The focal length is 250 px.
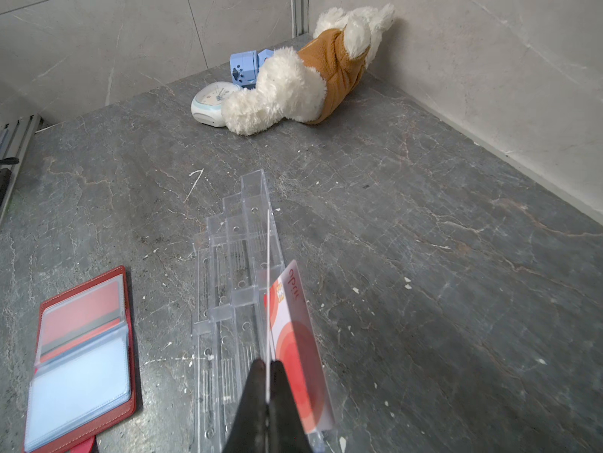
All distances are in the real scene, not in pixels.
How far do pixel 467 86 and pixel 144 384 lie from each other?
0.547 metres

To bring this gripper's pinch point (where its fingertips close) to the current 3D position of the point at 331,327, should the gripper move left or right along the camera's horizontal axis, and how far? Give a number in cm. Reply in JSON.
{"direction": "right", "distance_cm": 4.1}

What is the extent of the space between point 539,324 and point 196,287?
1.090 feet

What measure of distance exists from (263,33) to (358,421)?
32.29 inches

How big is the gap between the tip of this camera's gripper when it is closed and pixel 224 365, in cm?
17.2

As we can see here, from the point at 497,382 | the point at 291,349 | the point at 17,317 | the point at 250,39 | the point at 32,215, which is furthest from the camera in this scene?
the point at 250,39

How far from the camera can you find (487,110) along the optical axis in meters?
0.400

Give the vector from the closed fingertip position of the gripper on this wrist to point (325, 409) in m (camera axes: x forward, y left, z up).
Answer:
(0.036, -0.025, -0.035)

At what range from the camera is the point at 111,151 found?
44.0 cm

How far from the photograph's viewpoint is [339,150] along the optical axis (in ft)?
1.313

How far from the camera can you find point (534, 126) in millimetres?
359

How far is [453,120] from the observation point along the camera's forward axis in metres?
0.448

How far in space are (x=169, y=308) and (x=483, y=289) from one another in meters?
0.325

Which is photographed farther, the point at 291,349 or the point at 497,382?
the point at 497,382

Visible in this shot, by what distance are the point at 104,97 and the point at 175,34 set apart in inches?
9.48

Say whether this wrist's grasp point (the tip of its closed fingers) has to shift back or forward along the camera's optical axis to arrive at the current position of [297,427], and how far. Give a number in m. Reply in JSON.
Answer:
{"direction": "back", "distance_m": 0.030}

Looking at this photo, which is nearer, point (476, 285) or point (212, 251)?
point (476, 285)

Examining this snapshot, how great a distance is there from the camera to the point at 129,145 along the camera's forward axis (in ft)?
1.464

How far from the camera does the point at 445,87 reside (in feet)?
1.439

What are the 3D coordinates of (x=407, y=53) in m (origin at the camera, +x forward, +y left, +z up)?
(0.473, -0.181, 0.283)

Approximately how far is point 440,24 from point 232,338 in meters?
0.501

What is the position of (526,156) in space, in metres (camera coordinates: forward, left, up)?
(0.377, -0.289, 0.086)

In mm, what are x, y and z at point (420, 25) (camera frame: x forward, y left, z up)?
(435, -186, 300)

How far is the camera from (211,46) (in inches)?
25.66

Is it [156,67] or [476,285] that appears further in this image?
[156,67]

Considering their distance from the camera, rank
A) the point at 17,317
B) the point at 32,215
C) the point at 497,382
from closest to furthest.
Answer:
1. the point at 497,382
2. the point at 17,317
3. the point at 32,215

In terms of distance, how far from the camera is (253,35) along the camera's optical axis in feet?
2.247
